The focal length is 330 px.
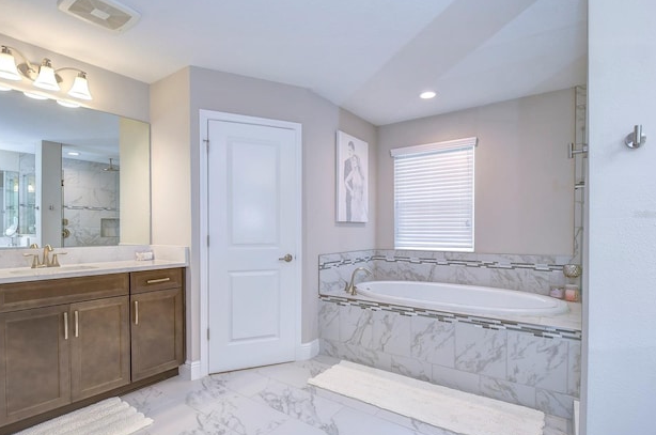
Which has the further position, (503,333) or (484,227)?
(484,227)

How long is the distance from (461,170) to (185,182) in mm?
2662

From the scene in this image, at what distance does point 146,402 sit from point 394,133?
3.41m

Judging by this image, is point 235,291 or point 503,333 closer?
point 503,333

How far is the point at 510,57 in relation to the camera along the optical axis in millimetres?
2346

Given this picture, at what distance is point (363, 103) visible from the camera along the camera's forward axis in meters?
3.28

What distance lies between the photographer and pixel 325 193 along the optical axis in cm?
317

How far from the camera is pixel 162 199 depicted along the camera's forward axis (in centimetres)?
271

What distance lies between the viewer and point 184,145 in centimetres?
255

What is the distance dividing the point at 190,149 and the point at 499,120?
2.83 meters

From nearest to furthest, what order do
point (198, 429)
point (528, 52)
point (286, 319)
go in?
point (198, 429)
point (528, 52)
point (286, 319)

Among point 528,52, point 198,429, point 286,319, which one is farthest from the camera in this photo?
point 286,319

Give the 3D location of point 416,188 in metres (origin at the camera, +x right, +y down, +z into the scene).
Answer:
(1.00, -0.33, 3.75)

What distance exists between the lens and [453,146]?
3.47m

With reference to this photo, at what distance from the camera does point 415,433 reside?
1.86 meters

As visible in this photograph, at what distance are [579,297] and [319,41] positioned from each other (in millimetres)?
2858

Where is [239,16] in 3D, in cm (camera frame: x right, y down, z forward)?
(-51, -116, 191)

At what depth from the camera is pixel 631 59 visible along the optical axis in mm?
945

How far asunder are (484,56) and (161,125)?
99.9 inches

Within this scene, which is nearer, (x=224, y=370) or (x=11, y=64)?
(x=11, y=64)

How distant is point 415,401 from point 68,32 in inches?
126

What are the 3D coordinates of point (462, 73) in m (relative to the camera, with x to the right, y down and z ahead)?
(1.06, -1.14, 2.60)

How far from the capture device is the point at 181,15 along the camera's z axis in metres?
1.90
